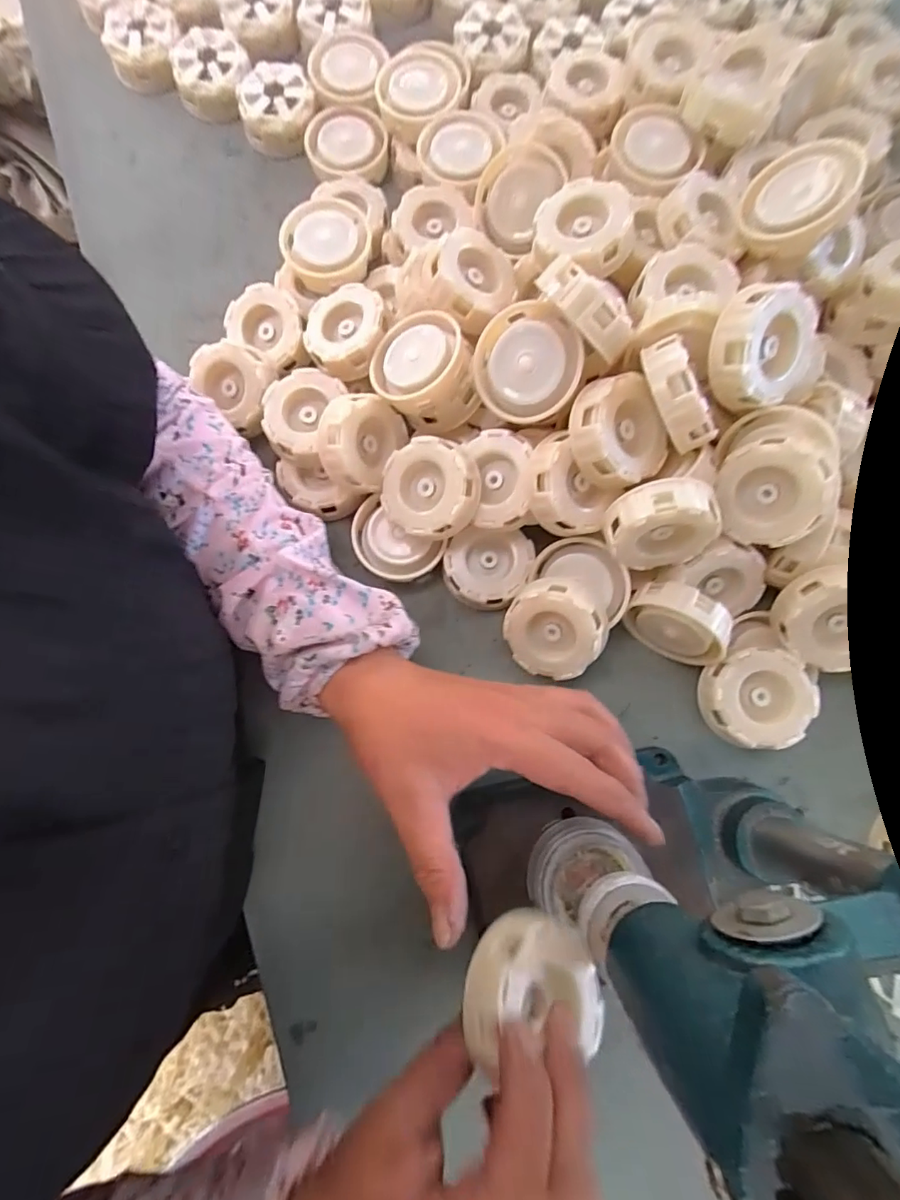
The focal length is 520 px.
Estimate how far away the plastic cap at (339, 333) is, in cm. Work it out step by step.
Edges: (346, 284), (346, 384)
Real size ≈ 6.7 cm
Size in pixels = 384 − 284 = 100 px
Depth = focal length × real size ÷ size in pixels = 520 × 6.7 ÷ 100 = 34.8 cm
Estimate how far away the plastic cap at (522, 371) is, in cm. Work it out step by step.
Edges: (528, 300), (528, 426)
Real size ≈ 7.4 cm
Size in pixels = 426 − 300 = 126 px
Depth = focal length × real size ÷ size in pixels = 520 × 7.4 ÷ 126 = 30.5 cm
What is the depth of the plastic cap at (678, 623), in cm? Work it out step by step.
Edges: (632, 598), (728, 647)
Real size ≈ 6.7 cm
Size in pixels = √((728 − 632)² + (647 − 598)²) = 108 px
Depth = focal length × real size ÷ size in pixels = 520 × 6.7 ÷ 108 = 32.3 cm
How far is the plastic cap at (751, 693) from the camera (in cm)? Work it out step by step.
Edges: (697, 699), (820, 699)
Real size ≈ 7.6 cm
Size in pixels = 820 − 697 = 123 px
Depth = focal length × real size ÷ size in pixels = 520 × 7.6 ÷ 123 = 32.1 cm
